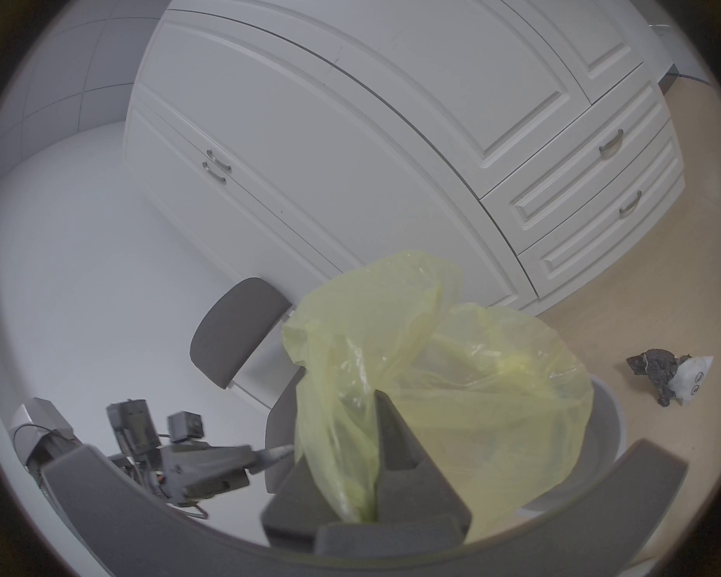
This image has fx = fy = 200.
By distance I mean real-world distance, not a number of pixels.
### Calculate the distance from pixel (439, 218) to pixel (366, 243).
Just about 19.4 centimetres.

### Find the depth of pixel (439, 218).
Close to 43.8 centimetres.

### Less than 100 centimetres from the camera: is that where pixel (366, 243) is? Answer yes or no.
Yes.

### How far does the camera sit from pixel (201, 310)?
Its depth is about 69.1 centimetres.

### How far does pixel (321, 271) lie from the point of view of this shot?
Approximately 61.3 centimetres.

